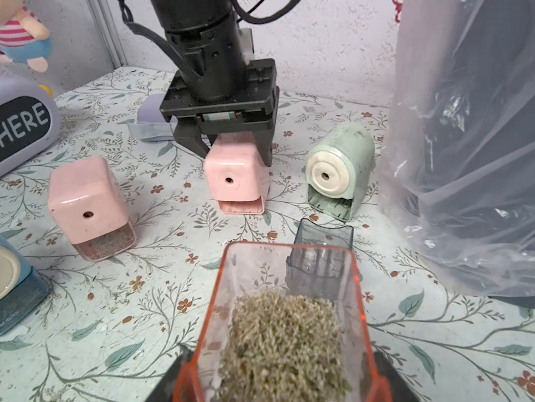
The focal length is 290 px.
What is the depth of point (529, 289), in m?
0.22
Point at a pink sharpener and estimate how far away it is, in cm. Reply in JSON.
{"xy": [85, 204], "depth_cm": 26.6}
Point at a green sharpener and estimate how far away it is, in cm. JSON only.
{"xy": [342, 158], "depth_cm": 27.7}
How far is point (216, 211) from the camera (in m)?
0.36
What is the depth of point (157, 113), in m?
0.45
